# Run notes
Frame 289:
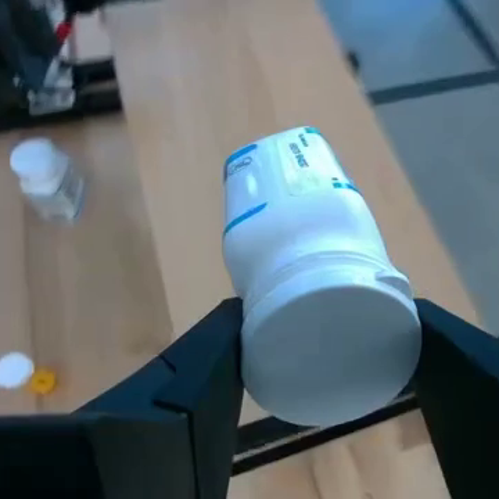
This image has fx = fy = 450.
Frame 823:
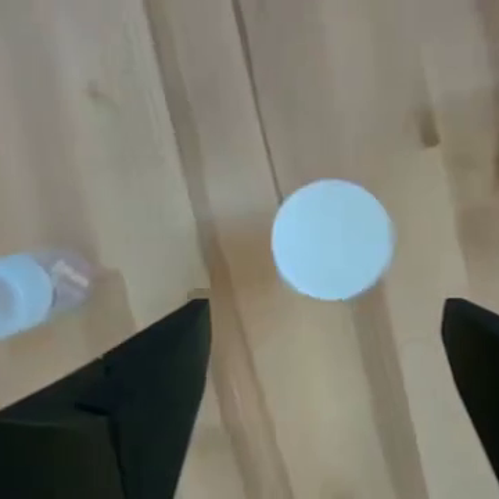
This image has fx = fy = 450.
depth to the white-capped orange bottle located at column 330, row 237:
168 millimetres
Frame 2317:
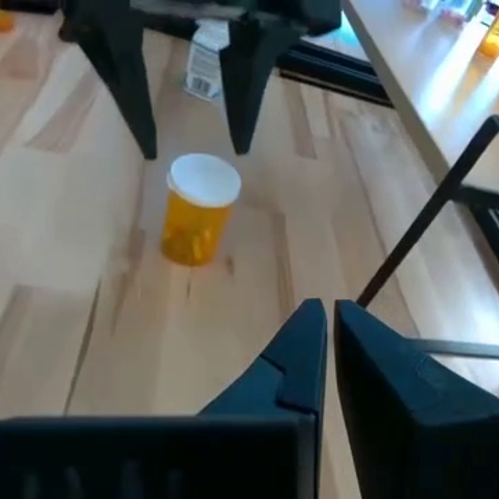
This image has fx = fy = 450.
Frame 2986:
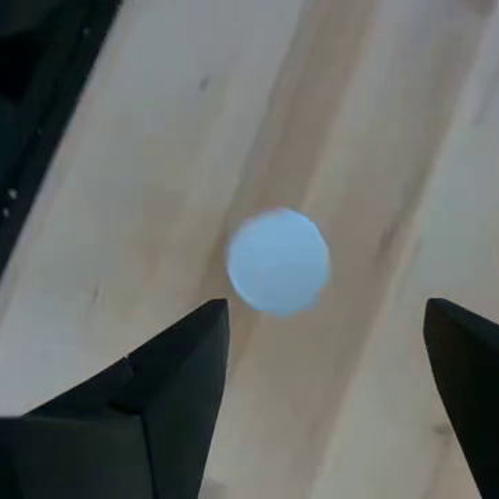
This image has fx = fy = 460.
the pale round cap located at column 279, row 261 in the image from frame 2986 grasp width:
26 millimetres
